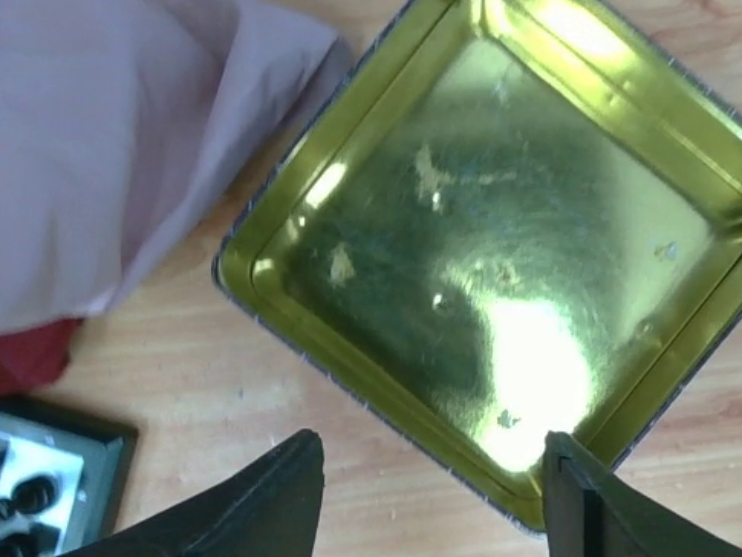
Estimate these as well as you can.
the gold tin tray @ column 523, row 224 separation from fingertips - 16.8 cm
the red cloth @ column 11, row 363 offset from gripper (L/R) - left 17.3 cm
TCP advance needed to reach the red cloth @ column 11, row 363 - 8.6 cm
